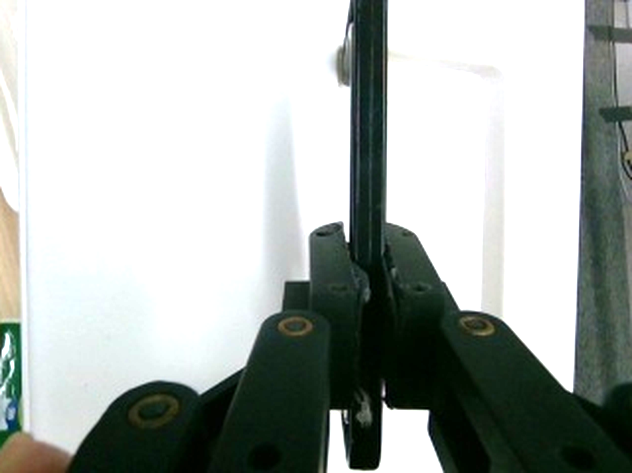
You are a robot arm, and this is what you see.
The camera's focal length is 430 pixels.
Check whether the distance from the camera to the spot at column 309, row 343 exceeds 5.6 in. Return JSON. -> {"answer": false}
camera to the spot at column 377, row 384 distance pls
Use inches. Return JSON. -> {"answer_in": 3.3}
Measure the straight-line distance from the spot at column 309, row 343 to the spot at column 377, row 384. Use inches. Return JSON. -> {"answer_in": 1.0}
